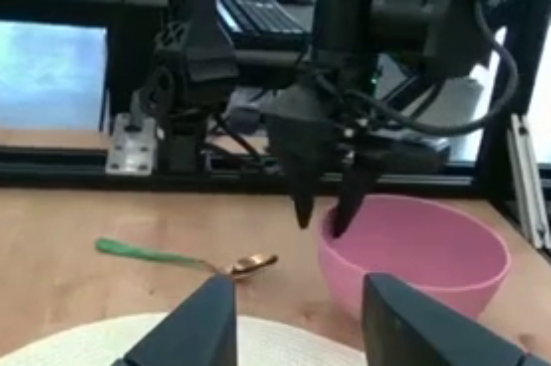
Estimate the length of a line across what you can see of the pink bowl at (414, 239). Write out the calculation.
Real span: about 14.8 cm
Edge pixels: (319, 256), (508, 256)
Apparent span = 508 - 319 = 189 px
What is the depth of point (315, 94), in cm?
47.6
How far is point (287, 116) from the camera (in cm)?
46.8
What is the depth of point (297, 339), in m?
0.490
